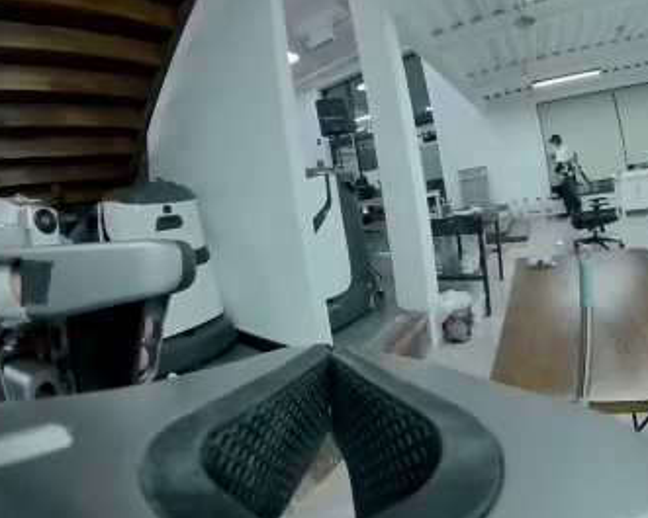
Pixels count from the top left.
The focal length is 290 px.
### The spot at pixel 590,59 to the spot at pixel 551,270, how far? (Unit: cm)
462.8 centimetres

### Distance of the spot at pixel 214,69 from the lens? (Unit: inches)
59.2 inches

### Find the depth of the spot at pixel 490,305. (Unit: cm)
225.4 centimetres

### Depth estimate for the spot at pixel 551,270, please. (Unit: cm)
100.5 centimetres

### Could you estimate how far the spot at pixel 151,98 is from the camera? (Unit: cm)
176.5 centimetres

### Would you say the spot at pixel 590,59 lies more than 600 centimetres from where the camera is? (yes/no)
no

